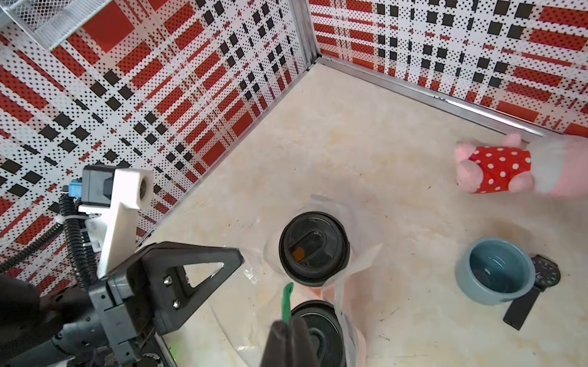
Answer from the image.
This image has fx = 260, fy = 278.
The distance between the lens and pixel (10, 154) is 16.8in.
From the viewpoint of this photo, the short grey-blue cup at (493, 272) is 16.0in away.
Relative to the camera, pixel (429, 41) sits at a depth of 22.4in.
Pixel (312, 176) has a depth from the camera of 23.0in.
